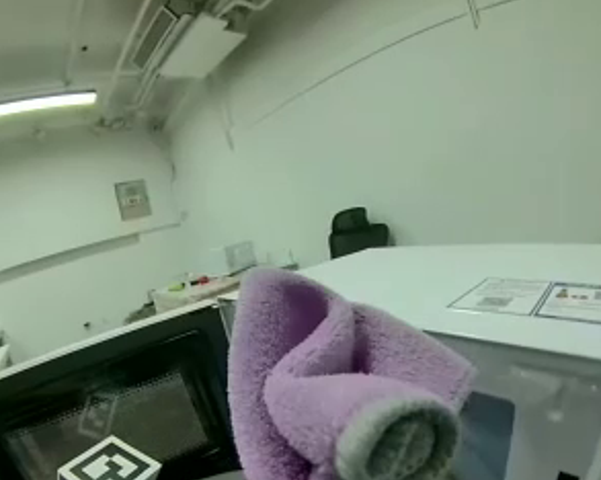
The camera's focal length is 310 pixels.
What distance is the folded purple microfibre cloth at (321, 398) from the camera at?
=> I'd estimate 0.2 ft.
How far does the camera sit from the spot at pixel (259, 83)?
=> Estimated at 9.8 ft.
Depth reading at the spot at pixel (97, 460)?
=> Close to 0.6 ft.
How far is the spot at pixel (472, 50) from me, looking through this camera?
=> It's roughly 5.2 ft from the lens.
